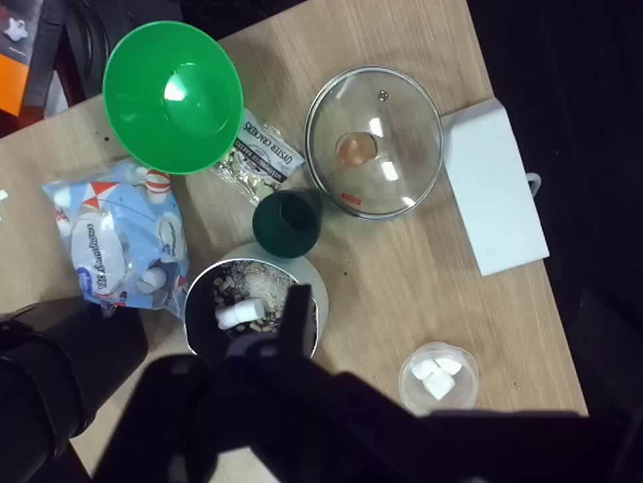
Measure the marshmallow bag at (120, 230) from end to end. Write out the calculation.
Physical span ~ 17.6 cm
Endpoints: (102, 170), (145, 309)
Apparent span = sqrt((145 - 102)**2 + (309 - 170)**2) = 145 px
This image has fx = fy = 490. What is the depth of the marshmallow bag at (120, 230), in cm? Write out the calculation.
Distance = focal length * physical span / apparent span = 490 * 17.6 / 145 = 59.5 cm
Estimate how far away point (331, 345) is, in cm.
66.5
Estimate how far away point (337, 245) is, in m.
0.629
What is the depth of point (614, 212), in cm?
133.5
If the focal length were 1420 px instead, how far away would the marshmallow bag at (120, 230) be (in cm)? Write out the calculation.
Distance = focal length * physical span / apparent span = 1420 * 17.6 / 145 = 172.4 cm
